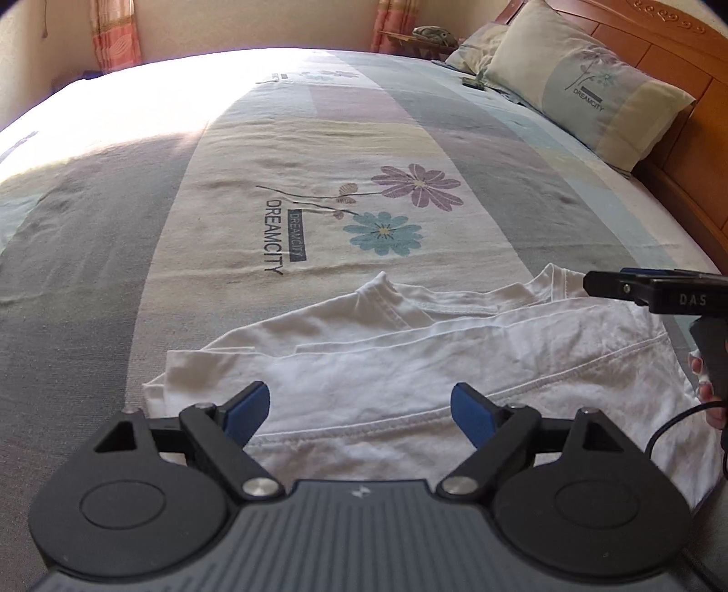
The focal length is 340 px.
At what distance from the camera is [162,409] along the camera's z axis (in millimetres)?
159

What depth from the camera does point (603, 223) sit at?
1.313ft

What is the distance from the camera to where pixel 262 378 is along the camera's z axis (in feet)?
0.616

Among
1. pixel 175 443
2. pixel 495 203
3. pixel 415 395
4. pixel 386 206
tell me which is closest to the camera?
pixel 175 443

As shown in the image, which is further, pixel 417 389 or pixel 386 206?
pixel 386 206

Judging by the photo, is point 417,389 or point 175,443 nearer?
point 175,443

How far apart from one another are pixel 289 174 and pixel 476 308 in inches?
9.06

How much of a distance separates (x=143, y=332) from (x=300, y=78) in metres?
0.684

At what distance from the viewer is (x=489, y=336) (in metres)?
0.235

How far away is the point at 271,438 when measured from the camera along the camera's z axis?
16.7 cm

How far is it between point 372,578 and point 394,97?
2.400 ft

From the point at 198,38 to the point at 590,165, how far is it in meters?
2.214

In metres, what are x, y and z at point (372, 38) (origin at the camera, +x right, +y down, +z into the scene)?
(0.077, -1.750, 1.705)

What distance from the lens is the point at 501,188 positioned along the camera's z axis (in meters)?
0.386

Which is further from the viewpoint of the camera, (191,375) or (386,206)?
(386,206)

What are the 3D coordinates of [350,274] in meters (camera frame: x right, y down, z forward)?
(-0.008, -0.023, 0.254)

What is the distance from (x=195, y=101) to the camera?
481 mm

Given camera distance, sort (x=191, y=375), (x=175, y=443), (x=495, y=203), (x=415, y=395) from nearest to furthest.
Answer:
1. (x=175, y=443)
2. (x=191, y=375)
3. (x=415, y=395)
4. (x=495, y=203)

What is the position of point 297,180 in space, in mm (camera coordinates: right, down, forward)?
(-65, -128, 326)

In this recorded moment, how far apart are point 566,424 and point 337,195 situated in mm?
288

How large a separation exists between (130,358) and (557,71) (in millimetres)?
1073

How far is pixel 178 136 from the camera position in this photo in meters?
0.373

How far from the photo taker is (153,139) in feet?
1.201
